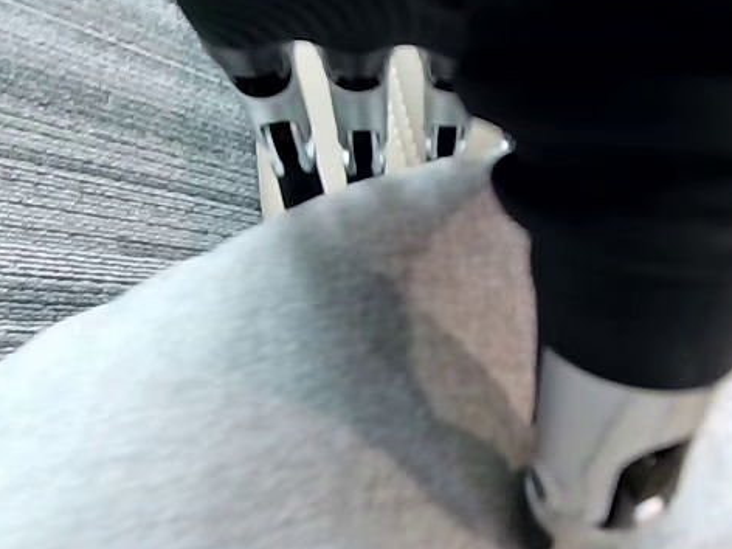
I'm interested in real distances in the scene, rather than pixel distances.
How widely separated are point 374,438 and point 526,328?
0.137 feet

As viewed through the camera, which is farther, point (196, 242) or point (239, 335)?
point (196, 242)

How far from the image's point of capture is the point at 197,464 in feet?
0.283

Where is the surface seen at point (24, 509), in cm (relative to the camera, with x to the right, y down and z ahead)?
(-5.5, 3.8, 8.1)

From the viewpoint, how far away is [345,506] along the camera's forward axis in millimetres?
86

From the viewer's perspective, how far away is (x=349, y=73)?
0.425 ft

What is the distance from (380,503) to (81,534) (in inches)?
1.93

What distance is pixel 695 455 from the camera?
10.0cm

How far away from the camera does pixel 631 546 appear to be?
8.8 centimetres

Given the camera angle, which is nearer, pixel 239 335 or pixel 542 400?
pixel 542 400

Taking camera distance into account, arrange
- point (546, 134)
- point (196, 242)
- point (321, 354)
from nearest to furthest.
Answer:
point (546, 134)
point (321, 354)
point (196, 242)

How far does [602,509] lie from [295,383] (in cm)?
6.1

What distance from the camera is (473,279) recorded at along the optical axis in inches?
4.44

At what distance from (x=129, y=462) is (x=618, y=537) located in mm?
87

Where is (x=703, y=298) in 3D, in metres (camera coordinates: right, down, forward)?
(0.037, 0.003, 0.047)

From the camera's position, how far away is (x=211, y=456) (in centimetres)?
8.7

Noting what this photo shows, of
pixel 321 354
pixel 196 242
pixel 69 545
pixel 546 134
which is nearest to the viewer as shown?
pixel 546 134

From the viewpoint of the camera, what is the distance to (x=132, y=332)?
0.331ft

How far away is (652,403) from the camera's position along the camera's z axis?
0.055m

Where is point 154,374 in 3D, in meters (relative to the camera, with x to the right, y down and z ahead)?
(-0.039, 0.019, 0.093)

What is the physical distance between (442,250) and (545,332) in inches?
2.28

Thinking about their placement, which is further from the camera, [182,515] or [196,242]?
[196,242]

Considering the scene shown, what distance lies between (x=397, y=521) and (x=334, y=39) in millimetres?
88
